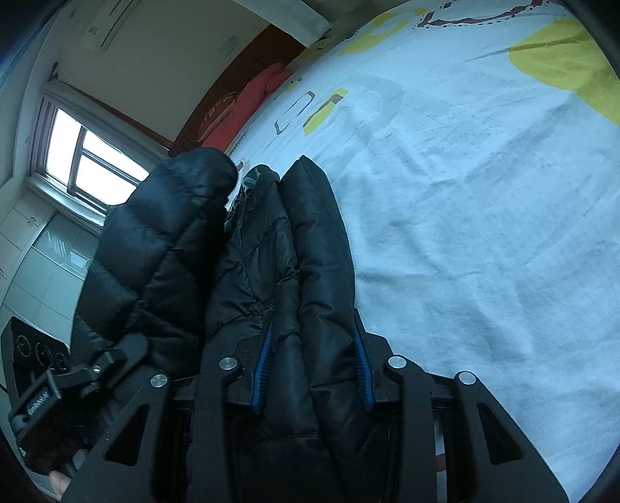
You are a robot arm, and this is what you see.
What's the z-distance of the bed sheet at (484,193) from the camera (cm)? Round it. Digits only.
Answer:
8
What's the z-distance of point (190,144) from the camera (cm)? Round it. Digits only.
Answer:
154
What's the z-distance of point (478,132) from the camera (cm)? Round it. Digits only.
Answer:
9
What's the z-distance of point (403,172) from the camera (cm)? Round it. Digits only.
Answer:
12
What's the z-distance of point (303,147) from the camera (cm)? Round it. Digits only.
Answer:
25
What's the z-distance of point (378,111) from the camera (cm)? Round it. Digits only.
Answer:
17
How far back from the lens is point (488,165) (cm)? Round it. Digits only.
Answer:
8
